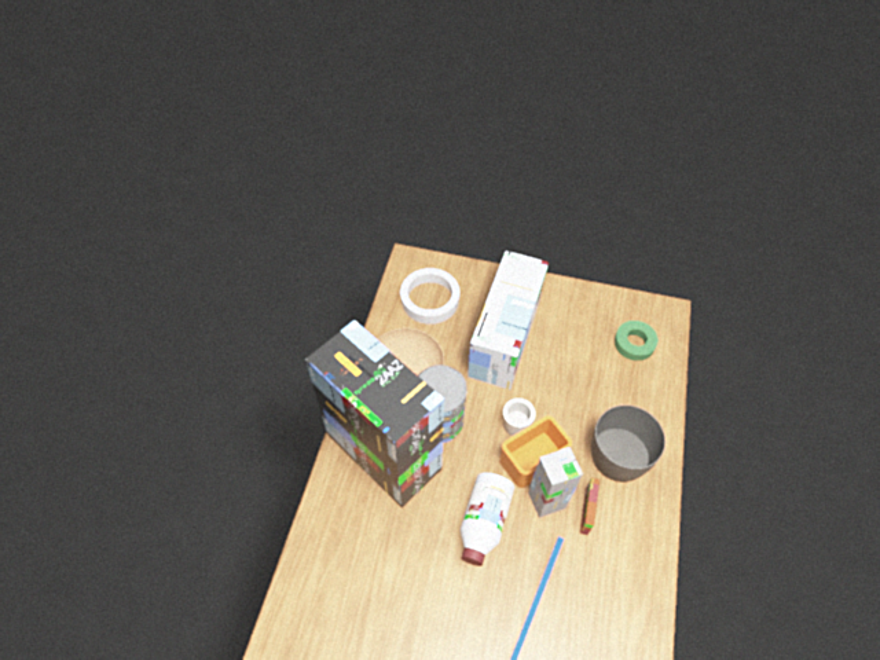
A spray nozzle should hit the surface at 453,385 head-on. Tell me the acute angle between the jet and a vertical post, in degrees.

0

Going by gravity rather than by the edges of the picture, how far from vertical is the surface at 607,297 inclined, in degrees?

90

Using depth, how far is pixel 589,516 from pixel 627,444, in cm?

15

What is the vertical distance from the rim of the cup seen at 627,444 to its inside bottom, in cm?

6

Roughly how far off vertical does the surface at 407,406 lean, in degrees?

90

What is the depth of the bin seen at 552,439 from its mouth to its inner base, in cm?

5

